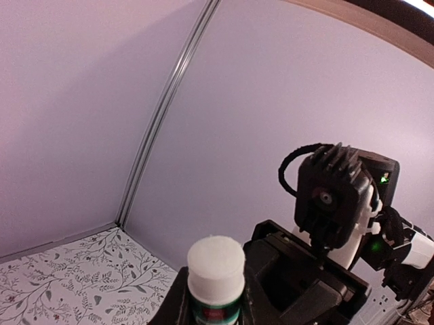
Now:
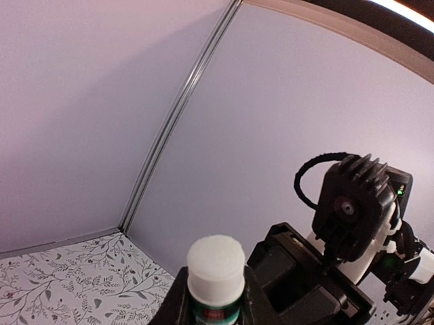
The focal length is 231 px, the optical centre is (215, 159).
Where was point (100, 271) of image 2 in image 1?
[99, 267]
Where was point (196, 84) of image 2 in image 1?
[184, 73]
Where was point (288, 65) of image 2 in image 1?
[276, 49]
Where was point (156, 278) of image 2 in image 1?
[154, 271]
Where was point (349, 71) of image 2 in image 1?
[339, 53]
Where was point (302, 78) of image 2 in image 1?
[291, 62]
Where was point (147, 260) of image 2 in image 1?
[145, 253]
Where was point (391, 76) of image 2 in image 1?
[382, 57]
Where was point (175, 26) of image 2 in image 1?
[158, 17]
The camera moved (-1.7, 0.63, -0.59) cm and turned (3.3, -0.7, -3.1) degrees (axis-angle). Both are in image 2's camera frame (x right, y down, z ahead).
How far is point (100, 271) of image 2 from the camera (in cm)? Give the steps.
In image 1: (99, 267)
Lens distortion: too large to triangulate
Depth: about 52.1 cm
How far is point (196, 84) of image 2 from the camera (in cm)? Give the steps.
In image 1: (184, 73)
Lens distortion: too large to triangulate
Depth: about 74.2 cm
